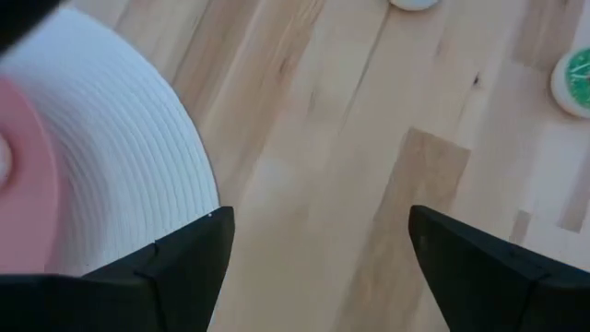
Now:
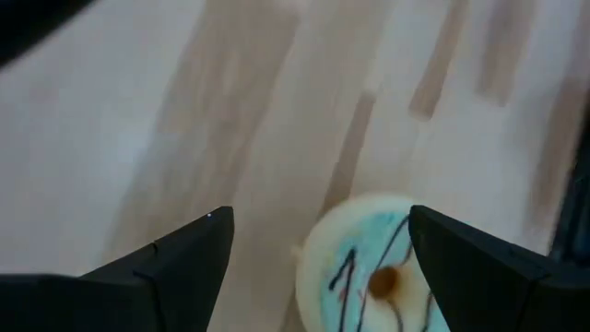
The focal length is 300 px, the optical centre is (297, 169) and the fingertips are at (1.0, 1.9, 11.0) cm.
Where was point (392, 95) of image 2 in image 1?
[544, 213]
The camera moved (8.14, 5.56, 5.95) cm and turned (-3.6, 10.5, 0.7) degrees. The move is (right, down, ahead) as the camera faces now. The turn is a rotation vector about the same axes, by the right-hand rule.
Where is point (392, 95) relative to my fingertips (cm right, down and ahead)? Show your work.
Same point in image 1: (544, 213)
Lens distortion: small
Corrected for the turn = (544, 213) rotated by (3.6, -10.5, -0.7) degrees = (462, 188)
Disparity in y = 188 - 95 = 93 px
Pixels from centre = 188 - 169 = 19 px
Depth = (focal length · move down - pixels from centre · move ahead) / disparity = (300 · 5.56 - 19 · 5.95) / 93 = (1668 - 113.05) / 93 = 1554.95 / 93 = 16.7 cm
Right of the camera = (x - centre x) · depth / focal length = (392 - 297) · 16.7 / 300 = 5.3 cm
Down from the camera = (y - centre y) · depth / focal length = (95 - 169) · 16.7 / 300 = -4.1 cm
From the fingertips = (right, down, depth) - fingertips = (5.3, -4.1, 16.7) - (1.0, 1.9, 11.0) = (4.3, -6.0, 5.7) cm
Would closing now pinch that exact spot? no
